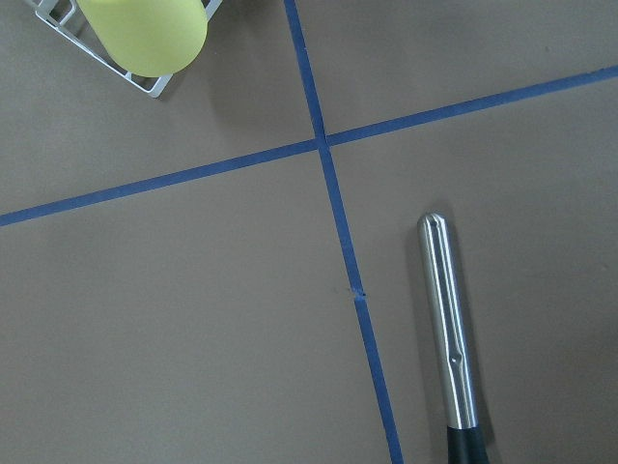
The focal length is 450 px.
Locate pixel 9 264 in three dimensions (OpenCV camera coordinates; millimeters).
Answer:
(-273, 27, 406)

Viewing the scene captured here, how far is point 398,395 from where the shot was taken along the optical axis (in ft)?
1.257

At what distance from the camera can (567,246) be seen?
37.8cm

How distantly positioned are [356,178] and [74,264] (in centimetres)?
26.3

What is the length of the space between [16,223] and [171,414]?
0.726 ft

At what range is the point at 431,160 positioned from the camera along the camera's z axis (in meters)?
0.386

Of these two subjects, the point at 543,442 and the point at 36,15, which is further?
the point at 36,15

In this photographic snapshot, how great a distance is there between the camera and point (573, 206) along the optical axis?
0.378 metres

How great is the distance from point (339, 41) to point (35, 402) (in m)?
0.421

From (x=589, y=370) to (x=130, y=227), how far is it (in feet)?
1.352

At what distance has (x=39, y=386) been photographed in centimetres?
40.2

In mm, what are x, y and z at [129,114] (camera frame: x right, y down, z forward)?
(-161, -108, 402)

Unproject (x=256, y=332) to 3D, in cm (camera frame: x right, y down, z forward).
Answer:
(-4.6, 8.5, 39.2)

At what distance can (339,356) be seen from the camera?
387mm

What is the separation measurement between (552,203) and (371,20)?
0.724 feet

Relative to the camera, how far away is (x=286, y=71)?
1.295ft

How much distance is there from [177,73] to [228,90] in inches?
1.92

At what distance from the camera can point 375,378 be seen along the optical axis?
38.4 centimetres

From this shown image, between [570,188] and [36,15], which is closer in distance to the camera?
[570,188]

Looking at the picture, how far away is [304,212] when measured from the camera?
391 millimetres
